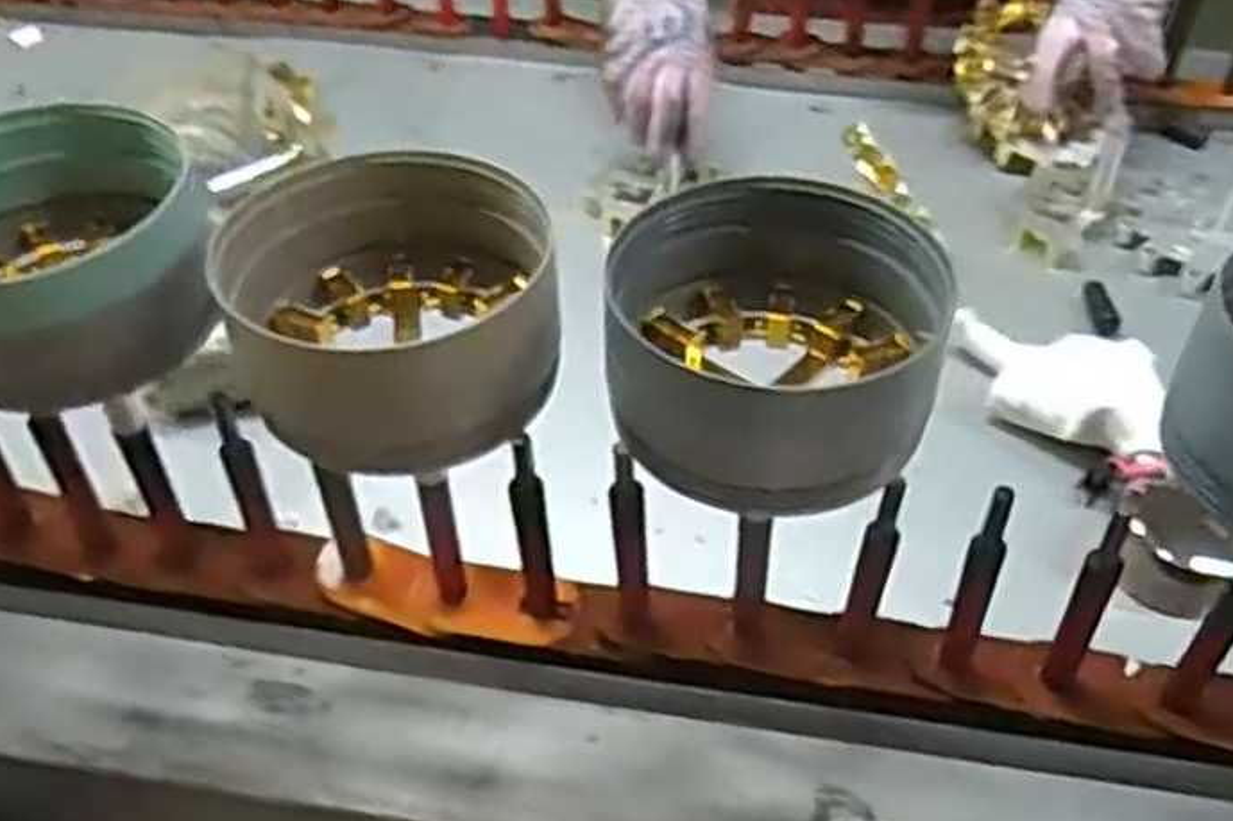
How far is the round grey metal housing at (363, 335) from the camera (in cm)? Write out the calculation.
Opposite edges: (209, 288), (560, 288)
Actual size: about 14.8 cm
Size in pixels = 560 - 209 = 351 px
Focal length: about 1220 px
Depth = focal length * actual size / size in pixels = 1220 * 14.8 / 351 = 51.4 cm
